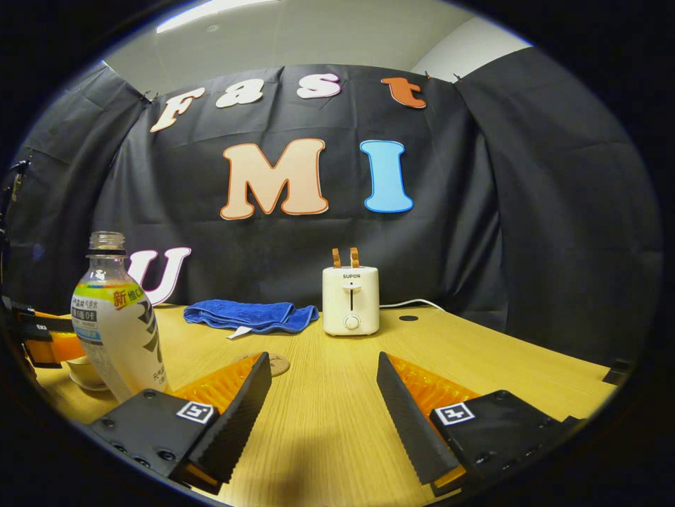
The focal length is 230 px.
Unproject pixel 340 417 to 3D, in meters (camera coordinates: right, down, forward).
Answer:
(0.006, 0.229, 0.207)

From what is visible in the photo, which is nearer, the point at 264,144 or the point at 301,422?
the point at 301,422

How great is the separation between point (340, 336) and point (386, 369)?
0.426 meters

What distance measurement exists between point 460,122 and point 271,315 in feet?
3.938

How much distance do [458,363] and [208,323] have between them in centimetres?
62.6

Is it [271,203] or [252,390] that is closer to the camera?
[252,390]

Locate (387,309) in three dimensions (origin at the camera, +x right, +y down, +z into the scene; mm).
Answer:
(185, 231, 783)

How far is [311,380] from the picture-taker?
0.307m

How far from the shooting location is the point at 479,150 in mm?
773

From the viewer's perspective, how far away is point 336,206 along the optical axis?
0.786 meters

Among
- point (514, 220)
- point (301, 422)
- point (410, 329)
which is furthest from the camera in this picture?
point (514, 220)

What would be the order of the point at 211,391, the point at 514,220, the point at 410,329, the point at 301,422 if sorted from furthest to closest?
the point at 514,220
the point at 410,329
the point at 301,422
the point at 211,391

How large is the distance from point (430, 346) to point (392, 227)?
507mm

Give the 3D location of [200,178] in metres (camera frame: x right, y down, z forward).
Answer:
(-0.564, -0.359, 0.761)

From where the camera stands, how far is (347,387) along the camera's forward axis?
28.5 centimetres

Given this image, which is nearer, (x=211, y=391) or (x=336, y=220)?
(x=211, y=391)

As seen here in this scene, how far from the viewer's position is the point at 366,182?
0.791 meters

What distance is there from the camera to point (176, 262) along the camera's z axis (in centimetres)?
76.9

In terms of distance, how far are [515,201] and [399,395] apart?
97.8 cm

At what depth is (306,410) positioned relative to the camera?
0.726 ft

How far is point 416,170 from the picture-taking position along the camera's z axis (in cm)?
80.2

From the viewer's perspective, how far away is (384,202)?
79.1cm

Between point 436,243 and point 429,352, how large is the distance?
52.1 cm
